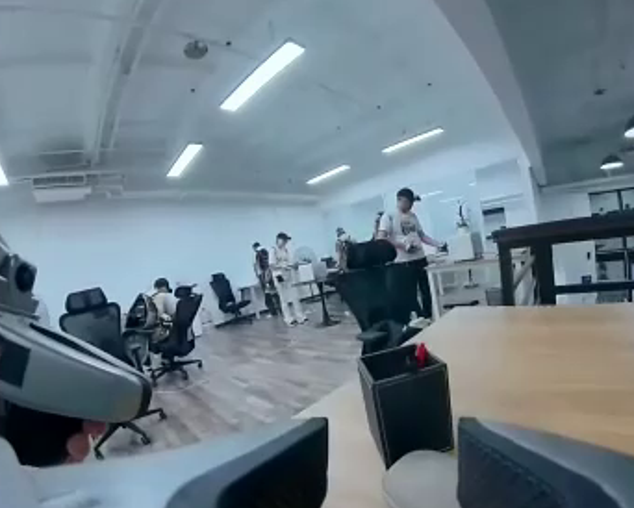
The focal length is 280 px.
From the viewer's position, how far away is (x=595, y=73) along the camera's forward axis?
8.413 feet

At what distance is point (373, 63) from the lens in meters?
3.606

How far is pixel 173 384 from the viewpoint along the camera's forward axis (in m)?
2.982

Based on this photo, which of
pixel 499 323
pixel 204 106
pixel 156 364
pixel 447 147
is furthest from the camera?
pixel 447 147

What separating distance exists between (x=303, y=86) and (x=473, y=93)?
2.928 meters

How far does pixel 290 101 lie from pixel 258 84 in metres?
1.914

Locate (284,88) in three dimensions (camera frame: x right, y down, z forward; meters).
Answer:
(-0.561, -2.458, 4.008)

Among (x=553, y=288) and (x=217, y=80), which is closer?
(x=553, y=288)

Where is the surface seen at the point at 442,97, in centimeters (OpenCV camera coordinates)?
(209.2, -287.9, 439.5)

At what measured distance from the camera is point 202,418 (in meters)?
2.095

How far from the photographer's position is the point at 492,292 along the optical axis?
117.65 inches

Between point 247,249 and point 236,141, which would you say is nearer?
point 236,141

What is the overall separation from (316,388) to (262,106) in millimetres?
4209

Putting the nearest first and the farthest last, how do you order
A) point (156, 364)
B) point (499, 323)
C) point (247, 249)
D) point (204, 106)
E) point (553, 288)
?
point (499, 323), point (553, 288), point (156, 364), point (204, 106), point (247, 249)

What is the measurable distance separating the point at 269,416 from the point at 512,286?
1903 mm

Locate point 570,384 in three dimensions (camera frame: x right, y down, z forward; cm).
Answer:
(39.0, 20.5, 29.8)

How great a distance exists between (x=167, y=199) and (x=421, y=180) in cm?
522.8

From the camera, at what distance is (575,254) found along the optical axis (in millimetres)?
4963

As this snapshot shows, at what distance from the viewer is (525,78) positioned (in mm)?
3203

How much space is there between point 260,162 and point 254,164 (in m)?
0.148

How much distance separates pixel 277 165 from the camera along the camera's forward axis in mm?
6758

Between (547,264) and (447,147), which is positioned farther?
(447,147)

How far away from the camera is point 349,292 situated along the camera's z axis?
1663 mm
